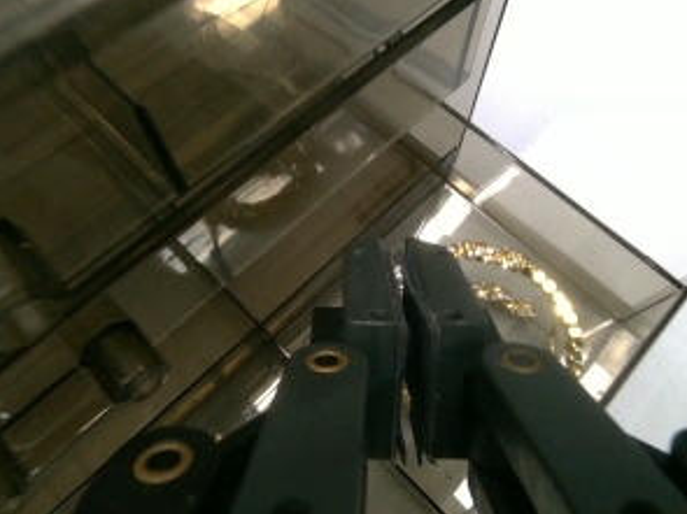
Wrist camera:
Locate the pulled-out drawer and estimate the distance from the camera (cm). (Use "not visible" if it's out of view.)
Answer:
(653, 280), 11.9 cm
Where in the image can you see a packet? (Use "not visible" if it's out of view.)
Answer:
not visible
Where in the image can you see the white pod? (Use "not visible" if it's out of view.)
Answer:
not visible
what depth is the smoky drawer box @ (199, 150) at
(Use "not visible" if it's out of view.)
Answer:
approx. 7.1 cm
